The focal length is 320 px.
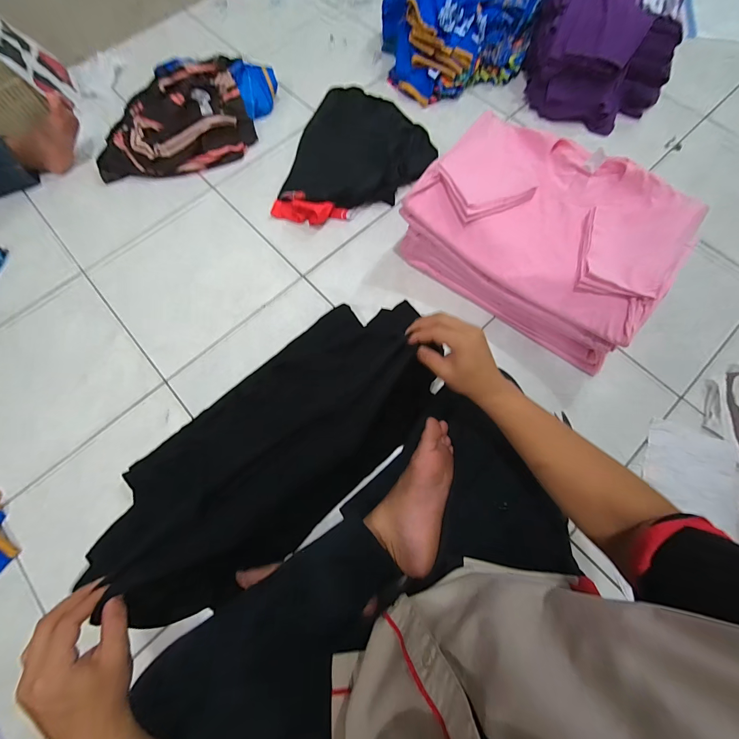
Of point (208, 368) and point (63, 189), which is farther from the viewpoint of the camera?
point (63, 189)

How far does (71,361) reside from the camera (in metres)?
0.761

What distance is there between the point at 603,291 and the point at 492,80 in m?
0.893

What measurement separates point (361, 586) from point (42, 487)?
2.220 ft

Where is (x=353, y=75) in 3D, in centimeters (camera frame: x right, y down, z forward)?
(-5.4, -99.1, 107.7)

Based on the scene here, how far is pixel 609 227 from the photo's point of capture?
0.633 m

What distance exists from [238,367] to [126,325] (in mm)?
305

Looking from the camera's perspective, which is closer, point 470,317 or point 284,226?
point 470,317

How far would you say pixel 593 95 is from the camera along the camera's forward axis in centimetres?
92.6

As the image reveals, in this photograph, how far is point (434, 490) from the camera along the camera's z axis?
0.485 m

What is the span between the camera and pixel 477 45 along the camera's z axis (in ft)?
3.142

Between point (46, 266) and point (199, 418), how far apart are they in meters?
0.633

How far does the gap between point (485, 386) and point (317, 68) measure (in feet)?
4.272

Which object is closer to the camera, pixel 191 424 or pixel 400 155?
pixel 191 424

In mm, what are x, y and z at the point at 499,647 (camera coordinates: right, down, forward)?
(115, 244, 281)

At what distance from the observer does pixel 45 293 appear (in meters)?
0.803

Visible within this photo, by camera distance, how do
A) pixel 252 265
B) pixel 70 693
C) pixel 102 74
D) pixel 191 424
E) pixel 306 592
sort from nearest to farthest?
1. pixel 70 693
2. pixel 306 592
3. pixel 191 424
4. pixel 252 265
5. pixel 102 74

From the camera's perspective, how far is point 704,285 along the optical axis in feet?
2.475

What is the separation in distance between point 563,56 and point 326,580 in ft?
4.592

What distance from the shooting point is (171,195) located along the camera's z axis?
0.904m

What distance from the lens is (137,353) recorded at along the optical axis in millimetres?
745

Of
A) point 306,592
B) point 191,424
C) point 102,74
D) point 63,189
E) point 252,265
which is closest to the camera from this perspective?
point 306,592

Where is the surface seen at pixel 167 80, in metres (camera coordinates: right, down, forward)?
(-0.596, -0.851, 0.942)
